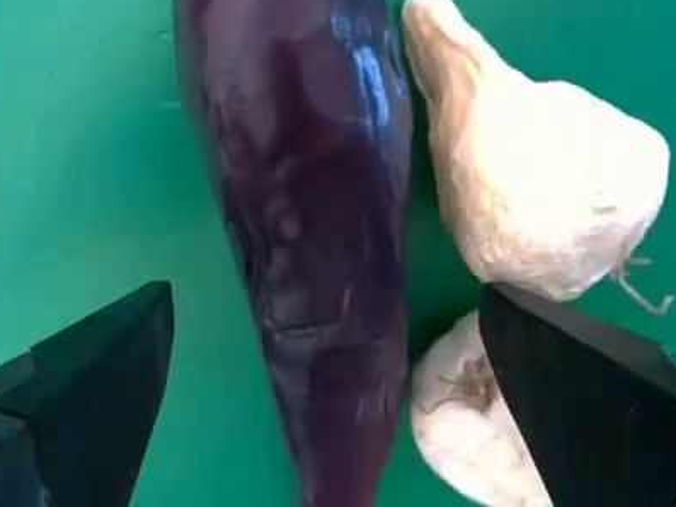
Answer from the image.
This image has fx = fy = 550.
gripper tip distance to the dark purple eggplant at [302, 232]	2 cm
